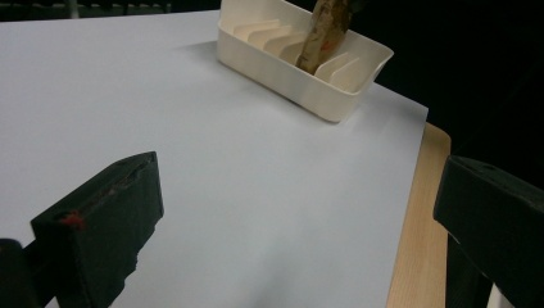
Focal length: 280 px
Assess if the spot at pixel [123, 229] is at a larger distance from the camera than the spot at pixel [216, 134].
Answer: Nope
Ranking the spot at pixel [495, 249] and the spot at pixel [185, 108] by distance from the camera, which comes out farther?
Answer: The spot at pixel [185, 108]
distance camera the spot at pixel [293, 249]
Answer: Around 20.5 centimetres
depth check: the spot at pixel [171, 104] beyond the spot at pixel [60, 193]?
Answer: Yep
